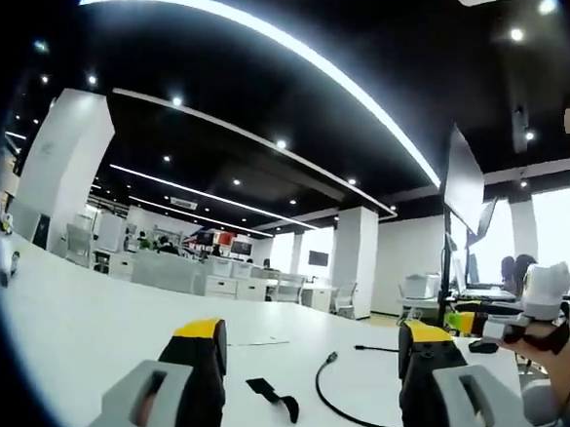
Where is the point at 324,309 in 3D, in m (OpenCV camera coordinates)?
(0.622, 1.553, 3.025)

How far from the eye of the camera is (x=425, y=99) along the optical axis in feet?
5.706

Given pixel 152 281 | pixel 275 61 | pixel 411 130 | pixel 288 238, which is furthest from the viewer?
pixel 288 238

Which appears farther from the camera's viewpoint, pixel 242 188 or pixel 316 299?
pixel 242 188

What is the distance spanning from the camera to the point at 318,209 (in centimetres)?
575.5

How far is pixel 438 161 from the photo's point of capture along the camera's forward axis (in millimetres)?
2604

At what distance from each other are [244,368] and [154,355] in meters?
0.175

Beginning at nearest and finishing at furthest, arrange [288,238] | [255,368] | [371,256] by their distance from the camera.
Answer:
[255,368]
[371,256]
[288,238]

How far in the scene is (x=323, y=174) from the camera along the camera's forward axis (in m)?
3.526

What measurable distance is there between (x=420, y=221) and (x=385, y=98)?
371.8 centimetres

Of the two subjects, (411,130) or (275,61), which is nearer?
(275,61)

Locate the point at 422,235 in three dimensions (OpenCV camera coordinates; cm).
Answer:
(342.1, 52.1, 429.6)

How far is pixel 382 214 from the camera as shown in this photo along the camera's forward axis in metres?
5.068

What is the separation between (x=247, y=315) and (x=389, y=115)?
215.3 centimetres

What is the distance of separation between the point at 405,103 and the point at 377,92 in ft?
1.294

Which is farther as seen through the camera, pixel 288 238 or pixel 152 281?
pixel 288 238

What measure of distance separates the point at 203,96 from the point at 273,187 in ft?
9.153

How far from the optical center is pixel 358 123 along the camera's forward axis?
2531mm

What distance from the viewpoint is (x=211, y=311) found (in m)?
0.688

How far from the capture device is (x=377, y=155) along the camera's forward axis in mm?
3062

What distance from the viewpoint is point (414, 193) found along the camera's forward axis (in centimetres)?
371.8

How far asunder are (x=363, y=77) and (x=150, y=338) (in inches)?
101.17

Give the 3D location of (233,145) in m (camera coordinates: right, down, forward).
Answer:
(-0.938, -1.205, 3.457)
